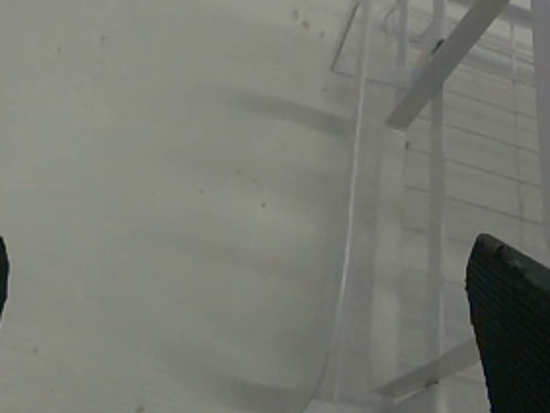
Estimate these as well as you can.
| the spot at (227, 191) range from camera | 466 millimeters. |
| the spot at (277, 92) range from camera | 507 millimeters. |
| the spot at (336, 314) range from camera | 448 millimeters. |
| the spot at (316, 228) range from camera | 472 millimeters. |
